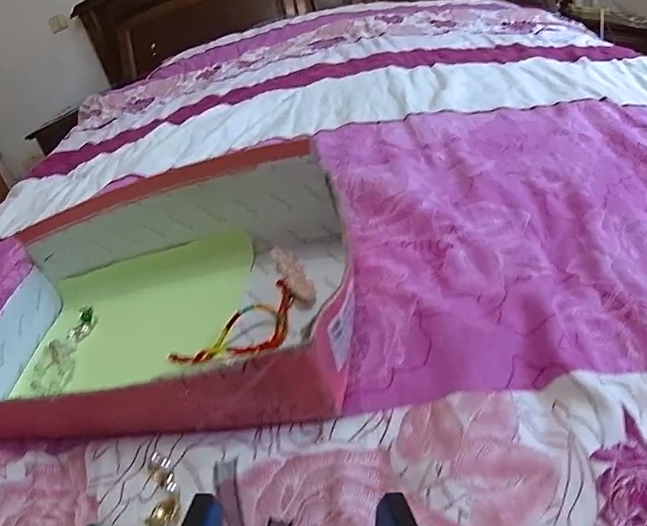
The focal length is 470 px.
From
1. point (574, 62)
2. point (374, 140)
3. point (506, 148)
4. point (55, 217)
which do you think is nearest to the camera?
point (55, 217)

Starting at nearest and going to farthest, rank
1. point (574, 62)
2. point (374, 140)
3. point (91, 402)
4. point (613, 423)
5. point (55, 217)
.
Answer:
point (613, 423), point (91, 402), point (55, 217), point (374, 140), point (574, 62)

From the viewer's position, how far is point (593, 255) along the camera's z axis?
27.7cm

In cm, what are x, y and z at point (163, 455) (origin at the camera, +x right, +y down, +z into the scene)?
(-8.4, 9.7, 21.7)

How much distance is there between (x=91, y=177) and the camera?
718 mm

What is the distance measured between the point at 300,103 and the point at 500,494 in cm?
64.8

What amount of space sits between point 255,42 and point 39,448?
1434 millimetres

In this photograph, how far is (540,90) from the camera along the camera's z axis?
594mm

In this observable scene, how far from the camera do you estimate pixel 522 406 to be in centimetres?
19.8

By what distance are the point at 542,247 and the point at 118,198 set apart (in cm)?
30.1

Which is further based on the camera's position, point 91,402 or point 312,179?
point 312,179

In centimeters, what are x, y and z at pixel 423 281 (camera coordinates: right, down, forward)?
(6.0, 1.0, 27.7)

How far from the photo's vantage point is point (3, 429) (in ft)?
0.807

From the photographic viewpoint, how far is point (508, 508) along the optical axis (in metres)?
0.157

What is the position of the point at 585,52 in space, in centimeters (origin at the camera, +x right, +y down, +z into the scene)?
(54.0, -48.5, 81.0)

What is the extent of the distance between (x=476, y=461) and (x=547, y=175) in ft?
0.904

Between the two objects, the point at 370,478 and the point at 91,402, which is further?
the point at 91,402

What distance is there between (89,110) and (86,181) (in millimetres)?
851

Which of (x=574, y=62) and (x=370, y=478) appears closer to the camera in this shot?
(x=370, y=478)

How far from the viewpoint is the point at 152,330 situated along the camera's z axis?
0.314 metres

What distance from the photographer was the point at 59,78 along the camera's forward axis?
1.898 metres

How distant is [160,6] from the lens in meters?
1.674

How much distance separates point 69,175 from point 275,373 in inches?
32.16
